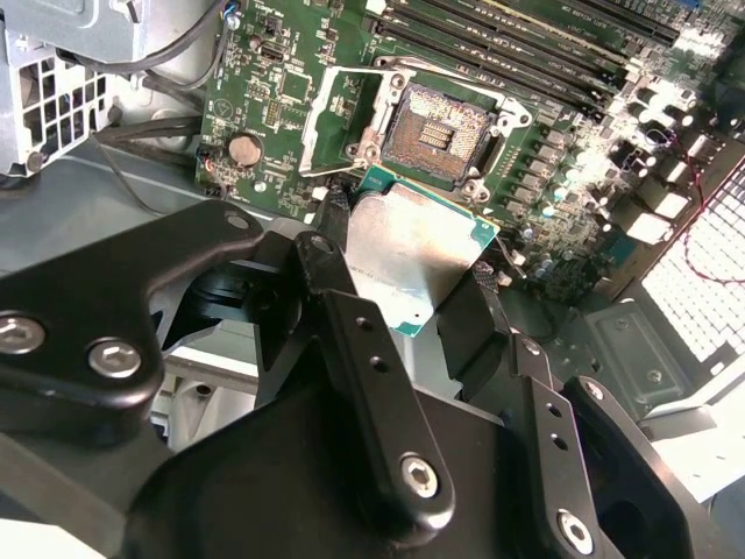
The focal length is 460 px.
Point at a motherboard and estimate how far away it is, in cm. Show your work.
Position in the image: (557, 121)
Edges: (199, 151), (717, 151)
Size in pixels = 717 − 199 = 518 px
Physical size ≈ 32.4 cm
Distance from the camera = focal length × physical size / size in pixels = 460 × 32.4 / 518 = 28.8 cm
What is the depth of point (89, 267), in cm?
7.6
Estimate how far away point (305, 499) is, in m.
0.062
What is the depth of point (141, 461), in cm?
6.1
